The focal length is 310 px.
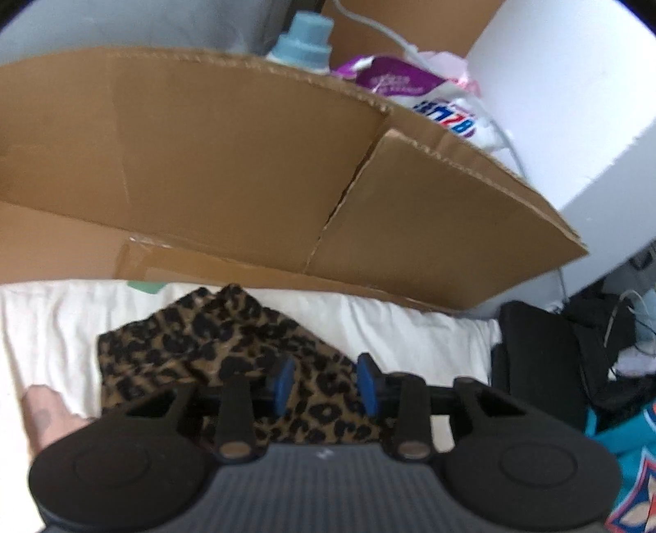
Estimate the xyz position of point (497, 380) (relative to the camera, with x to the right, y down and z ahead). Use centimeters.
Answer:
(20.4, 11.1, 29.8)

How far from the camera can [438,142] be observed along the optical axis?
15.4cm

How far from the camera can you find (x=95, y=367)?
0.634 feet

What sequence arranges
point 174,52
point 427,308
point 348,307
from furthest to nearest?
point 427,308
point 348,307
point 174,52

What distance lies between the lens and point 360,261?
29.8 cm

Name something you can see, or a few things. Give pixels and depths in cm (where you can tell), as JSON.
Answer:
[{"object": "leopard-print garment", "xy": [213, 349], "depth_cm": 20.4}, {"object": "white bedding", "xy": [53, 328]}, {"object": "bottle", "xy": [303, 37]}]

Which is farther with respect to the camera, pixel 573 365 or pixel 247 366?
pixel 573 365

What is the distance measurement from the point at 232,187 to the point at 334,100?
0.12 meters

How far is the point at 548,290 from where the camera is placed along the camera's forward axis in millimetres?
337

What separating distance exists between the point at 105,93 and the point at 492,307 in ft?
1.61

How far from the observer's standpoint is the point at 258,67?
5.52 inches

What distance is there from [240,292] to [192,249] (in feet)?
0.36

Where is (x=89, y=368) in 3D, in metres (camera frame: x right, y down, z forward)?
(-0.201, 0.070, 0.190)

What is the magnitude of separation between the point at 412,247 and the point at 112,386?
27.5 centimetres

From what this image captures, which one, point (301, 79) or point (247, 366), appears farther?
point (247, 366)

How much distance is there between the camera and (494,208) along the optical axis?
0.616 feet

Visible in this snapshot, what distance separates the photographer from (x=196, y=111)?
0.555ft

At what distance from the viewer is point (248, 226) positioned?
271mm
